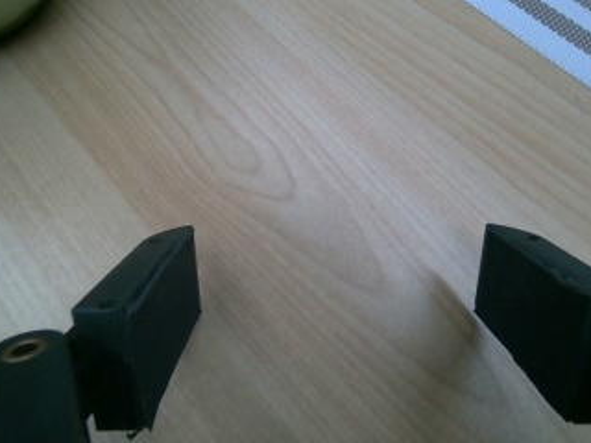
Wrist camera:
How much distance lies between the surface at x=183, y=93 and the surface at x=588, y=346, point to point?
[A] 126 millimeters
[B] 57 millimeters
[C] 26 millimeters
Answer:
A
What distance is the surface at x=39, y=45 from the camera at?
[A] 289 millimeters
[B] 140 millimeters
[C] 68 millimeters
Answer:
B
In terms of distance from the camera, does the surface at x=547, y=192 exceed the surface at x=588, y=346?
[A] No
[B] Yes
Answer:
B
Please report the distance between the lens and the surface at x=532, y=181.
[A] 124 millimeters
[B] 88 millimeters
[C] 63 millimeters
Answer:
A
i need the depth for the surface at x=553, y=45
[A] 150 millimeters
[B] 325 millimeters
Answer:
A
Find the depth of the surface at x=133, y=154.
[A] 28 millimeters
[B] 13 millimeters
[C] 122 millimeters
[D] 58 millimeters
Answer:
C
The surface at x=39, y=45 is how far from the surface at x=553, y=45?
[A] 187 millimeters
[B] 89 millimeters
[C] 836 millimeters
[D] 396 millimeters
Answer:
A
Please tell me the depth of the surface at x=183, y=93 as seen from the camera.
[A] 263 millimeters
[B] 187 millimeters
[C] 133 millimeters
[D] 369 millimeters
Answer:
C
